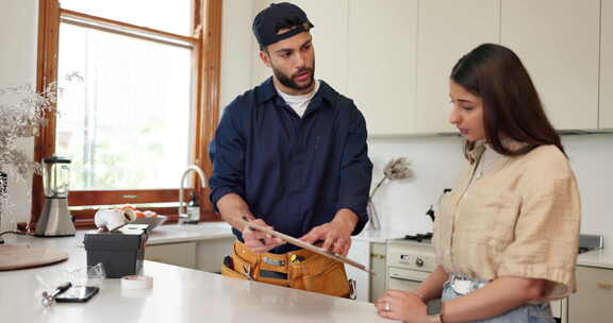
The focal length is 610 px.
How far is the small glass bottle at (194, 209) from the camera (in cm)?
404.7
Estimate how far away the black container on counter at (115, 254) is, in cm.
183.7
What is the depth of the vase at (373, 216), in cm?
404.3
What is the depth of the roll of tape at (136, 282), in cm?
169.3
